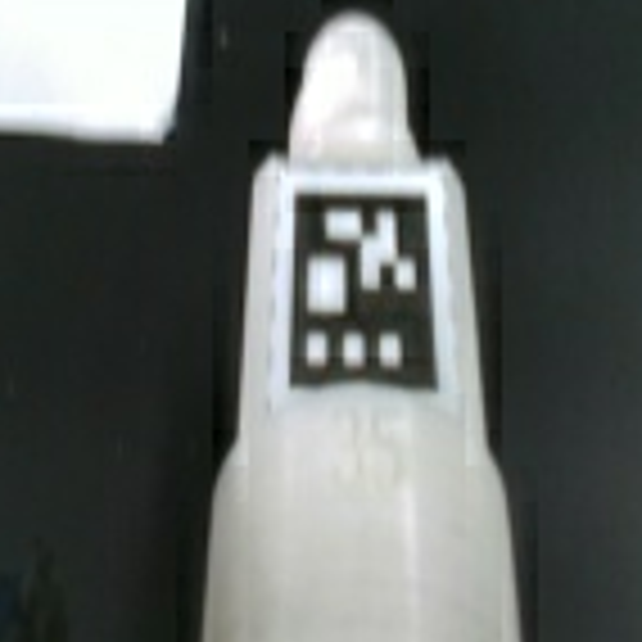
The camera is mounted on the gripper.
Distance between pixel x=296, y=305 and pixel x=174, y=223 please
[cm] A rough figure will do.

5 centimetres.

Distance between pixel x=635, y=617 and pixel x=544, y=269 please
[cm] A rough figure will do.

4 centimetres.

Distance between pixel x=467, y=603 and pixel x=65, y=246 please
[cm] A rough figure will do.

9 centimetres.

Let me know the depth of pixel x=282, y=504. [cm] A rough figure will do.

9 centimetres.

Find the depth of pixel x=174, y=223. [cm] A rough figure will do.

14 centimetres.

